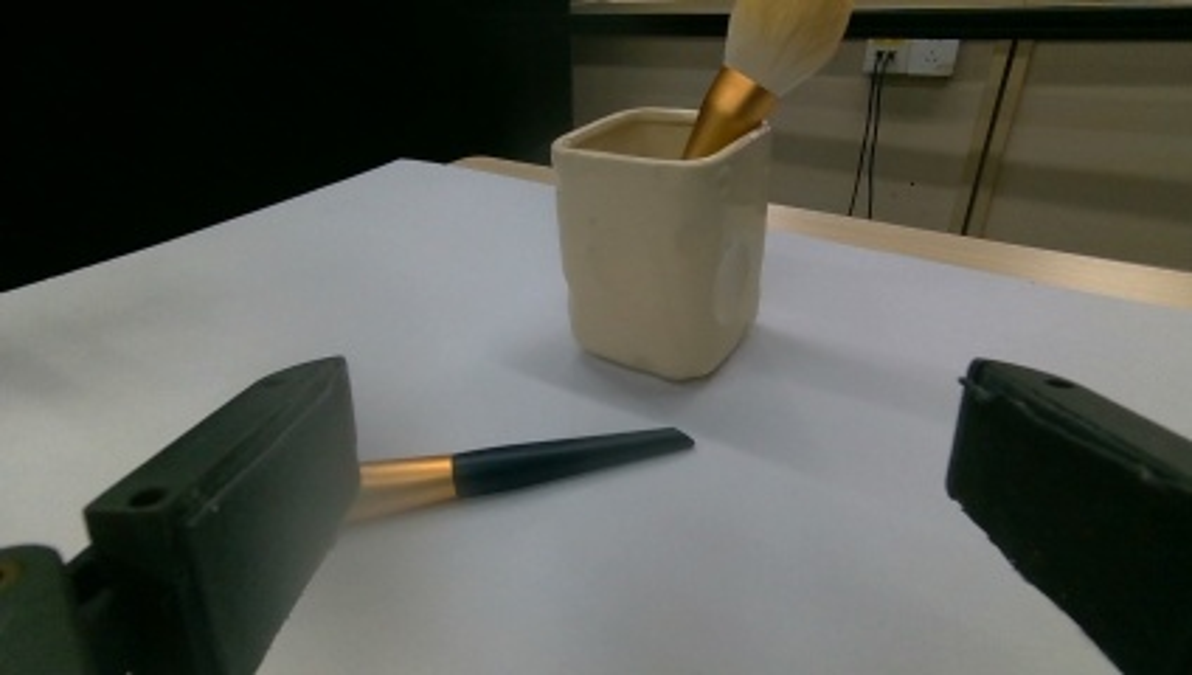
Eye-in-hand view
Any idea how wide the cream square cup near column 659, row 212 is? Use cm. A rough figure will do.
~10 centimetres
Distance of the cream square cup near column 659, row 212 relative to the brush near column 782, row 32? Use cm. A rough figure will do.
~9 centimetres
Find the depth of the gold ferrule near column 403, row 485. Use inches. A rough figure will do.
~9 inches
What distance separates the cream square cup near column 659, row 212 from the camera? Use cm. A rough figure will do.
~24 centimetres
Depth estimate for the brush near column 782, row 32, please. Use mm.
~241 millimetres
